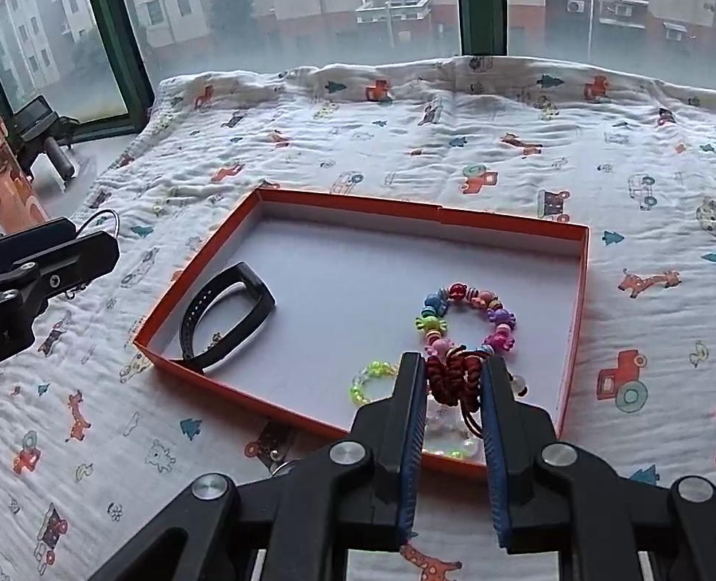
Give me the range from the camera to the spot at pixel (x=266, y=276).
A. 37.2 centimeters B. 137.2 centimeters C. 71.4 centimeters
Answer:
A
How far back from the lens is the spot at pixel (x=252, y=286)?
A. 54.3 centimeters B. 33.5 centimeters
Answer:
B
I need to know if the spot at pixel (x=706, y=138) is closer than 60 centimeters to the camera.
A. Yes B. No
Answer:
A
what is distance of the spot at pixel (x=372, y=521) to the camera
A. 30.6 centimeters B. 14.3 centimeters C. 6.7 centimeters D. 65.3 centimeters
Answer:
C
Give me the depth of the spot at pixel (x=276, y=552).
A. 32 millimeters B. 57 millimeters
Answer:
B
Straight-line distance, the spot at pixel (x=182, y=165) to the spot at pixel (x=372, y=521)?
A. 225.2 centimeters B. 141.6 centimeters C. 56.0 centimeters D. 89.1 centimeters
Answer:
C
